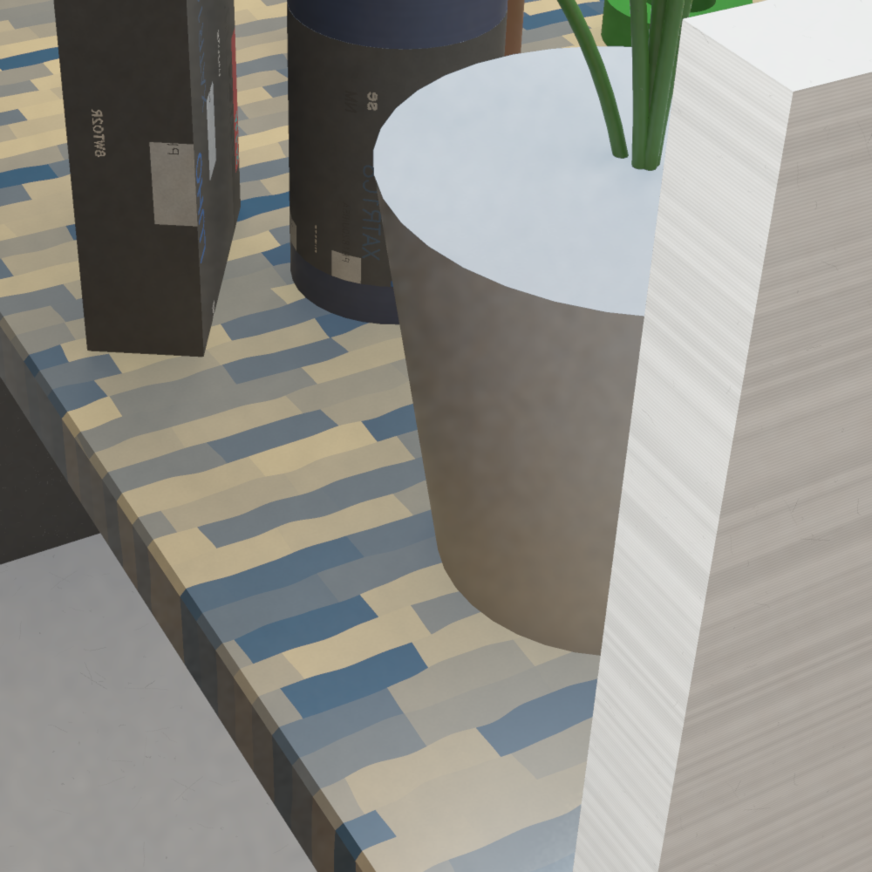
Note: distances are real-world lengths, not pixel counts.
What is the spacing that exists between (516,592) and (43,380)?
18.5 cm

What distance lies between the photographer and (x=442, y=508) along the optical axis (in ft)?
1.587

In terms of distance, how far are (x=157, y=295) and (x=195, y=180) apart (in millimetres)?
44

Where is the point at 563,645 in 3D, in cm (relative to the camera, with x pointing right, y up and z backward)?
(3.4, -5.6, -48.3)

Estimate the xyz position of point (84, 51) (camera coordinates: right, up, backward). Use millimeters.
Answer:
(-101, 111, -521)

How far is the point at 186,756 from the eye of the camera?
1379mm

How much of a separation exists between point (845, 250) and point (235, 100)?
44.3 cm

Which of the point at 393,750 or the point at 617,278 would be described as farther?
the point at 393,750

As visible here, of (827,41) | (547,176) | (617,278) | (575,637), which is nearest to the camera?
(827,41)

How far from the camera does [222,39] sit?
59.0 centimetres

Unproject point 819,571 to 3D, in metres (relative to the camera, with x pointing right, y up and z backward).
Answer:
(0.052, -0.019, -0.248)

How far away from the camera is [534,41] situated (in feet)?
2.570

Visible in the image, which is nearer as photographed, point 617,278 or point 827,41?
point 827,41

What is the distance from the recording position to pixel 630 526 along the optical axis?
0.817ft

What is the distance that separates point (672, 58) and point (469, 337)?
82mm

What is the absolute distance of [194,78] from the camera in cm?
53.2

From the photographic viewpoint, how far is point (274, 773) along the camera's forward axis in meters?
0.466

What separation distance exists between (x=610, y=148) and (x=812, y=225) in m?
0.251

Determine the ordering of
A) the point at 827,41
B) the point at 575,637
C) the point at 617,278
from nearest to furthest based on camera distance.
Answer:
the point at 827,41 < the point at 617,278 < the point at 575,637

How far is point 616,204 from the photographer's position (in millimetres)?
431

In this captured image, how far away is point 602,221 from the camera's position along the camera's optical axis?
1.394ft

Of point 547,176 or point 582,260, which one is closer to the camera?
point 582,260

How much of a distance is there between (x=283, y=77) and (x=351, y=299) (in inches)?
7.15
